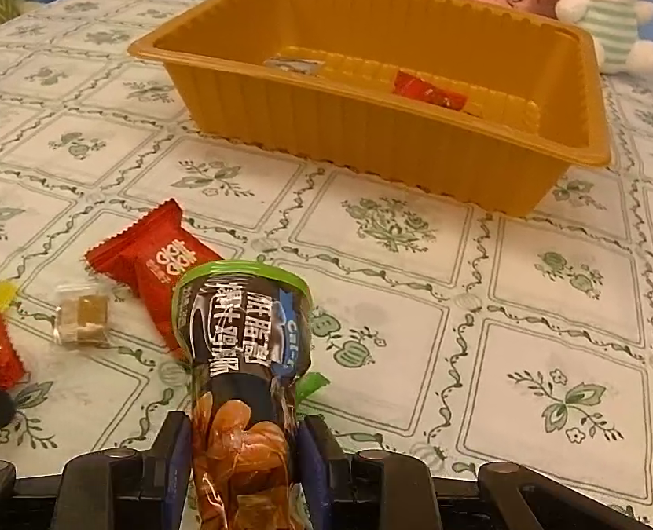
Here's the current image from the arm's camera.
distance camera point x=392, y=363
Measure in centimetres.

24 cm.

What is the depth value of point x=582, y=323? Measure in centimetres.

26 cm.

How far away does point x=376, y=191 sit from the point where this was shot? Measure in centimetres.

33 cm.

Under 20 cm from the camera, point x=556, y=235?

No.

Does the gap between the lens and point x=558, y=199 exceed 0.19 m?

Yes.

